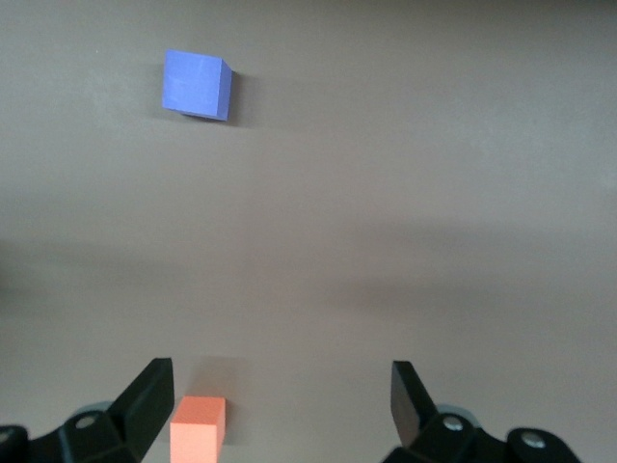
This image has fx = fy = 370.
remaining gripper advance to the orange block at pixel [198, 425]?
0.30 meters
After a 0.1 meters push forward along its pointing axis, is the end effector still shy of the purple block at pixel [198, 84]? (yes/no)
yes
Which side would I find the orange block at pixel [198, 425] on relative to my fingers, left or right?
left
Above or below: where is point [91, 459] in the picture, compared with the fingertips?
below
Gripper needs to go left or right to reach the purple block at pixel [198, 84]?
left
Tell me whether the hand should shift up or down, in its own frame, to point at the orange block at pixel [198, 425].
down
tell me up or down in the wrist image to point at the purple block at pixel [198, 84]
up
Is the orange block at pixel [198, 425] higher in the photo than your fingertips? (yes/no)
no
